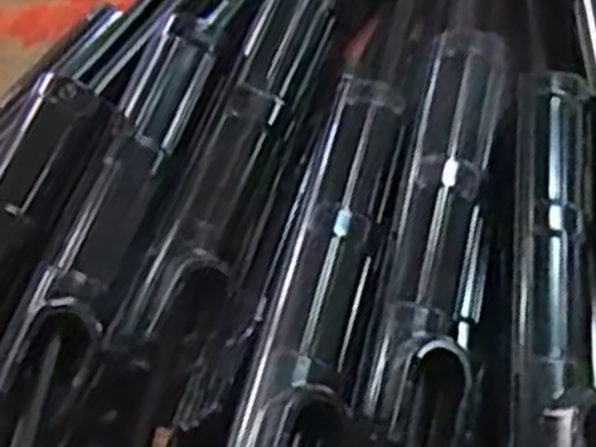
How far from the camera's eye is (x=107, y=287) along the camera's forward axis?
325mm

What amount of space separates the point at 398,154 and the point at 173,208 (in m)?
0.079

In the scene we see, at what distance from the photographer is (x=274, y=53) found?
1.141 feet

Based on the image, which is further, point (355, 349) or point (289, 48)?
point (289, 48)

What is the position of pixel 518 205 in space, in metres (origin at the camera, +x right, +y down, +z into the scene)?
(0.071, -0.006, 0.321)

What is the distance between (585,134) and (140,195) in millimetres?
153

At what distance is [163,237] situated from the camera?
0.331m

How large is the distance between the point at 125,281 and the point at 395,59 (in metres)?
0.130

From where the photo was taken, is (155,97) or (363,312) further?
(155,97)

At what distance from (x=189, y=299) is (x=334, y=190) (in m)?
0.061

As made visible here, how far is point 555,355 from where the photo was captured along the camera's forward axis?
30.0 centimetres

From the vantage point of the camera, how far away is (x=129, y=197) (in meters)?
0.334

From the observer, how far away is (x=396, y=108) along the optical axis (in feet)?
1.108

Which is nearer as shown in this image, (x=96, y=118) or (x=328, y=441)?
(x=328, y=441)

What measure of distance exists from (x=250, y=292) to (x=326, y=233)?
3.4 cm

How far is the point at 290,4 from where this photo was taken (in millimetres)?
358

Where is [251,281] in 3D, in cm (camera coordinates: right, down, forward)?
(-1.6, 2.0, 33.2)

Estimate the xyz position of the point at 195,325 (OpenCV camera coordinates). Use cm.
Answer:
(-3.4, 3.4, 32.6)

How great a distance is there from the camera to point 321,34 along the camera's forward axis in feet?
1.182

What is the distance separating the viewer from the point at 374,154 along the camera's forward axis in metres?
0.330

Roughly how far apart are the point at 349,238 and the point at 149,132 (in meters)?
0.081
